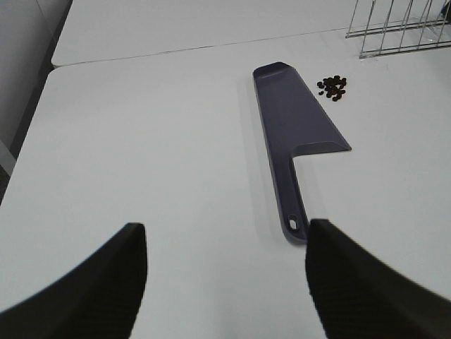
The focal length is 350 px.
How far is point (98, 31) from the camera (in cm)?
75.1
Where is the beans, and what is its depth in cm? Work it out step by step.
Position in the image: (333, 86)
Edges: (319, 88), (343, 88)
Size in pixels = 343 - 319 = 24 px
Real size ≈ 3.8 cm
Distance from the camera = focal length × real size / size in pixels = 350 × 3.8 / 24 = 55.4 cm
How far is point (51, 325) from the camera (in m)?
0.064
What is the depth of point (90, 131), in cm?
54.0
